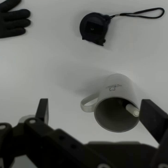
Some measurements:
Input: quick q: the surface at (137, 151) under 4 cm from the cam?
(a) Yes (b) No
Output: b
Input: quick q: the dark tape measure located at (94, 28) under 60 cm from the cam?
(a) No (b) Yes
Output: b
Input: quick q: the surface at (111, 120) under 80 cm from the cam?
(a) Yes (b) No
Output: a
